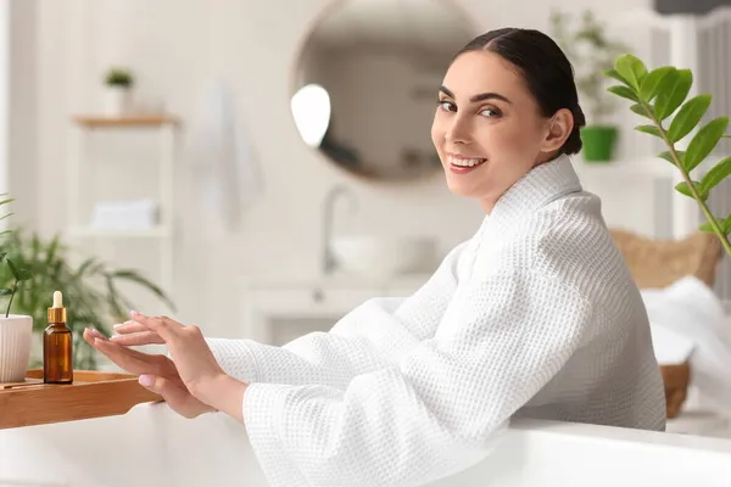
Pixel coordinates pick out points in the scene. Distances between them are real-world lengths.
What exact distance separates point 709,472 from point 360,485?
0.36m

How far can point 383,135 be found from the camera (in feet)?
14.5

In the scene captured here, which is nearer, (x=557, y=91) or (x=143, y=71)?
(x=557, y=91)

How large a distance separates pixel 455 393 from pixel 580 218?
313mm

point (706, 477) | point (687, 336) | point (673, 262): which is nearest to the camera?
point (706, 477)

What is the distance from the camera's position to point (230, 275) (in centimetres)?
458

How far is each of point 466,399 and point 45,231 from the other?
3.78 meters

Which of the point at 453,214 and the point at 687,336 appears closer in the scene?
the point at 687,336

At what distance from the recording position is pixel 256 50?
457 centimetres

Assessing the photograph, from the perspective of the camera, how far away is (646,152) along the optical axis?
4234 mm

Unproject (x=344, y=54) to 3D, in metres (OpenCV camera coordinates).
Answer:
(-0.09, -0.78, 4.46)

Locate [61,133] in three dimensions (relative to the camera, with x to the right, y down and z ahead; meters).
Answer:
(-1.31, -0.47, 4.66)

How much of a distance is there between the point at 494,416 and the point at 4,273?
940 millimetres

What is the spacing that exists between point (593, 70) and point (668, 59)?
289 millimetres

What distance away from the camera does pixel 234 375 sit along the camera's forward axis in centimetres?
142

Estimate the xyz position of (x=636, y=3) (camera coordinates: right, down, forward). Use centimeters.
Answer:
(108, -96, 430)

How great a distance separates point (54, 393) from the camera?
1273 millimetres

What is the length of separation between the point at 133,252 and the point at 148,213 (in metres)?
0.39

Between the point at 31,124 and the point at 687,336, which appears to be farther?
the point at 31,124

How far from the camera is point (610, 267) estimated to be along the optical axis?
1298 mm

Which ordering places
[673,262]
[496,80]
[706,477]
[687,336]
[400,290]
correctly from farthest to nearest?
[400,290], [673,262], [687,336], [496,80], [706,477]

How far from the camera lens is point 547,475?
1.11m

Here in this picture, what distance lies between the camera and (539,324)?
46.3 inches
